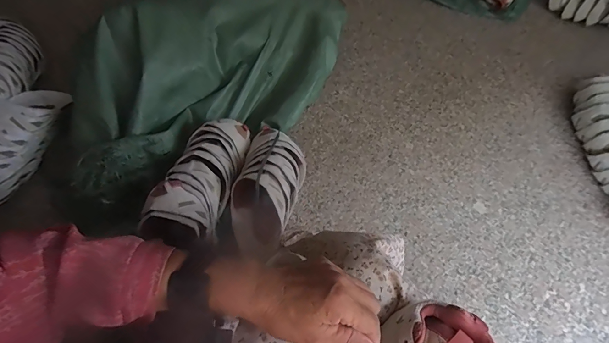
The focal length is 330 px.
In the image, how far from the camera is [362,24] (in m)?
1.292

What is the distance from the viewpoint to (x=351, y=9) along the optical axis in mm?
1314

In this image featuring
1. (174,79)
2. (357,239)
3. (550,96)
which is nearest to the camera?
(357,239)

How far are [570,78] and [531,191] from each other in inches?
21.46

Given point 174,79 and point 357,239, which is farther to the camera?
point 174,79

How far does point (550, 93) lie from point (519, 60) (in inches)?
6.46

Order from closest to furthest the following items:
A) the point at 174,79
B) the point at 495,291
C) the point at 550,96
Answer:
the point at 495,291 < the point at 174,79 < the point at 550,96

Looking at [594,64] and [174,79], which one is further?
[594,64]

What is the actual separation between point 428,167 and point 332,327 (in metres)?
0.759

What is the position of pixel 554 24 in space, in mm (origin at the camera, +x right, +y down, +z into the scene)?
(985, -582, 1311)

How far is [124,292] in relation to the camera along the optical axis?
0.287 metres

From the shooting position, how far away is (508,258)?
2.738 ft

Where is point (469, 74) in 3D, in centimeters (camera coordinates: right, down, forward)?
(57.4, -33.7, 115.4)

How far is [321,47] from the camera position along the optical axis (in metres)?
1.004

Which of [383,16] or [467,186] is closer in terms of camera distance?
[467,186]

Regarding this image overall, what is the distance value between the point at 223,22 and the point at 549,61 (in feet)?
3.774

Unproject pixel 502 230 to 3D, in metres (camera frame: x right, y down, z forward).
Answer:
(0.520, 0.156, 0.871)

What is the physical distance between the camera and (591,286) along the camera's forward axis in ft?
2.660

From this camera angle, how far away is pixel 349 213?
88.5 centimetres

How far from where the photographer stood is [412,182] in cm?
93.7

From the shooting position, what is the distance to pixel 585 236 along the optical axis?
872 mm

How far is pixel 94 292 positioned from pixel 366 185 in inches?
28.90

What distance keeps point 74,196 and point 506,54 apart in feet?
4.694
